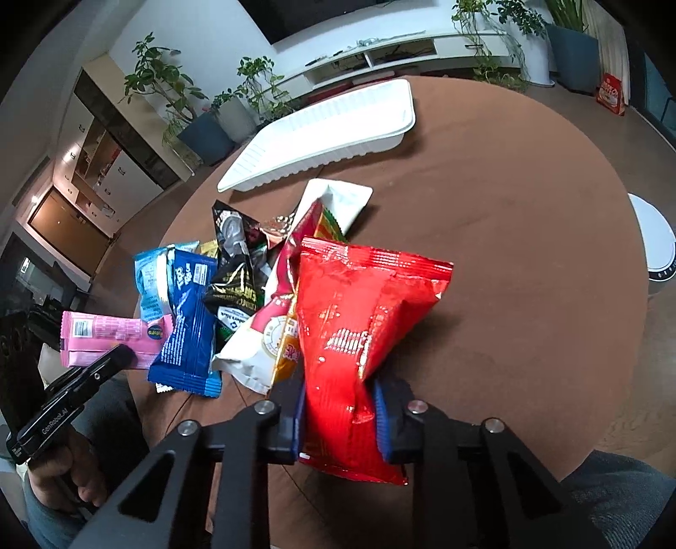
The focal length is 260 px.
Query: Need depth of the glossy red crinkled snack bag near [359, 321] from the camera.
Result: approximately 3.7 inches
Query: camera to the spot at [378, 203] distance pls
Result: approximately 8.1 inches
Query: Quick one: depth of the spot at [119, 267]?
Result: approximately 92.4 inches
